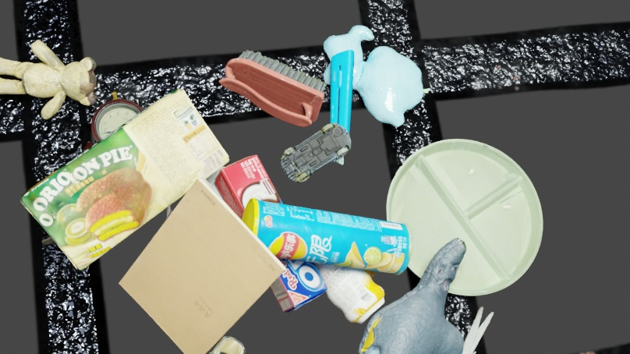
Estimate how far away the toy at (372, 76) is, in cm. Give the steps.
Opposite edges: (332, 35), (400, 126)
Real span across the view ≈ 16.5 cm
Span in pixels = sqrt((400 - 332)^2 + (126 - 35)^2) = 114 px
Focal length ≈ 720 px
Depth = focal length * real span / span in pixels = 720 * 16.5 / 114 = 104.2 cm
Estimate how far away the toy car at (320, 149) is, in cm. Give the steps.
Opposite edges: (285, 173), (349, 134)
Real span across the view ≈ 10.6 cm
Span in pixels = sqrt((349 - 285)^2 + (173 - 134)^2) = 75 px
Depth = focal length * real span / span in pixels = 720 * 10.6 / 75 = 101.8 cm
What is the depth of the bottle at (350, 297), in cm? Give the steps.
Opposite edges: (316, 265), (366, 320)
Real span across the view ≈ 9.9 cm
Span in pixels = sqrt((366 - 316)^2 + (320 - 265)^2) = 74 px
Depth = focal length * real span / span in pixels = 720 * 9.9 / 74 = 96.3 cm
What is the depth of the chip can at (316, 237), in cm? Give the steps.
Opposite edges: (242, 220), (410, 247)
Real span across the view ≈ 21.5 cm
Span in pixels = sqrt((410 - 242)^2 + (247 - 220)^2) = 170 px
Depth = focal length * real span / span in pixels = 720 * 21.5 / 170 = 91.1 cm
